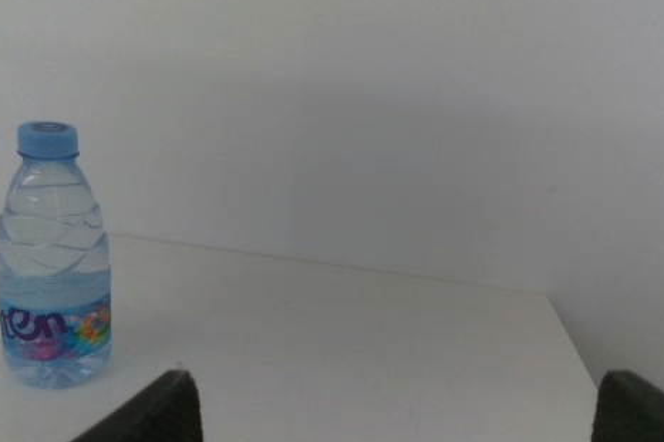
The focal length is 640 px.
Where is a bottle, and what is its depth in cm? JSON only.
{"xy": [53, 269], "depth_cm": 38.3}
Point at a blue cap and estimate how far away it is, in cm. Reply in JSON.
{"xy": [46, 138], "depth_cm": 36.7}
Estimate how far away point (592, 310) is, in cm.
68.0
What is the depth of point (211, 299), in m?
0.56
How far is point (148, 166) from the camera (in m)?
0.62
